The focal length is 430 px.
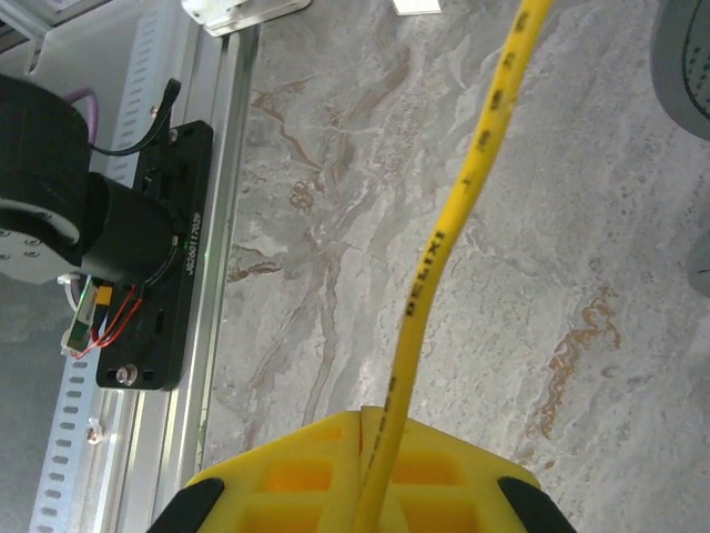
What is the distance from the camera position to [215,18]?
343 mm

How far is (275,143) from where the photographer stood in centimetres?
30.1

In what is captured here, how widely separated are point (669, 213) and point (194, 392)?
274 mm

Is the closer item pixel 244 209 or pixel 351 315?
pixel 351 315

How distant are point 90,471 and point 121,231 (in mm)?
169

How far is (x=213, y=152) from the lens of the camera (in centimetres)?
32.4

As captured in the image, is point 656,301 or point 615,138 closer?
point 656,301

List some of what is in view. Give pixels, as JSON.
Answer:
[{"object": "cable", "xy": [445, 233]}]

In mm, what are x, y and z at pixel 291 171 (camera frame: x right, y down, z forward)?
(-43, -64, 289)

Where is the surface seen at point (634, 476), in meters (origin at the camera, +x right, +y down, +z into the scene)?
(0.110, 0.083, 0.171)

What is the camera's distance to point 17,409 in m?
0.34

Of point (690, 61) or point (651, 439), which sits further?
point (651, 439)

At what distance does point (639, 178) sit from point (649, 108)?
3.7cm

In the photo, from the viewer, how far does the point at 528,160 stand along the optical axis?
0.22m

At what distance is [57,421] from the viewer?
31.9 centimetres

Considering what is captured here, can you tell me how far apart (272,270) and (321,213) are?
1.85 inches

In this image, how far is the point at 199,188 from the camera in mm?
309

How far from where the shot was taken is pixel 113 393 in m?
0.30
